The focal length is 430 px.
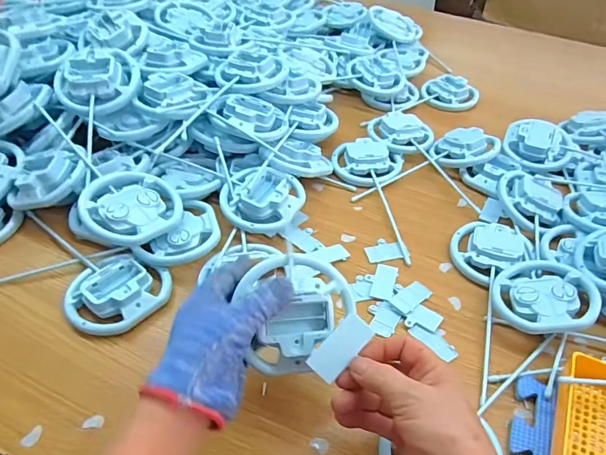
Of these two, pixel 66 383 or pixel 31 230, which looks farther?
pixel 31 230

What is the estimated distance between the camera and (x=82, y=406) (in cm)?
40.8

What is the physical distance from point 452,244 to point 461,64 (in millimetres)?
1474

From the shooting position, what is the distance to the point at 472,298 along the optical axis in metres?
0.475

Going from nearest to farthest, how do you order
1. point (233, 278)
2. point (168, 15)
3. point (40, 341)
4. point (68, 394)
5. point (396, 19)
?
point (233, 278) < point (68, 394) < point (40, 341) < point (168, 15) < point (396, 19)

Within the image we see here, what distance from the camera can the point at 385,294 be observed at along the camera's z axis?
48.1 cm

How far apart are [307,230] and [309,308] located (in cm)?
21.8

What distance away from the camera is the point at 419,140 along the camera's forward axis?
684mm

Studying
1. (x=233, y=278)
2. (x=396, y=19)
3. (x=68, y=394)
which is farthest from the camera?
(x=396, y=19)

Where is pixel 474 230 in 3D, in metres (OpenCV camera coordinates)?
(0.217, 0.005, 0.526)

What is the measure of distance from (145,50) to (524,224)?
0.601 m

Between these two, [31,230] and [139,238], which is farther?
[31,230]

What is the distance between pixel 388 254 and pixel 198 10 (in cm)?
65.0

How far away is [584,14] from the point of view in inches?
55.63

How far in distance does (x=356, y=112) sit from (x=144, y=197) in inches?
18.34

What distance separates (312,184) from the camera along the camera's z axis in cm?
63.9

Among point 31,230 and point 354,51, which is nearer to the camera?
point 31,230

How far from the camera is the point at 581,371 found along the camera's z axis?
357 mm

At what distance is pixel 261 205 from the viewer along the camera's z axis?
1.789 ft

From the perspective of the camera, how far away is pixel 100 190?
0.538m

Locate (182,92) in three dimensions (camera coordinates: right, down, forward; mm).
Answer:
(-161, -182, 632)

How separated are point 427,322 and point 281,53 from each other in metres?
0.537

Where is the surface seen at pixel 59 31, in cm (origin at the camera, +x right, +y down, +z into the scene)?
(-36.5, -29.3, 73.1)
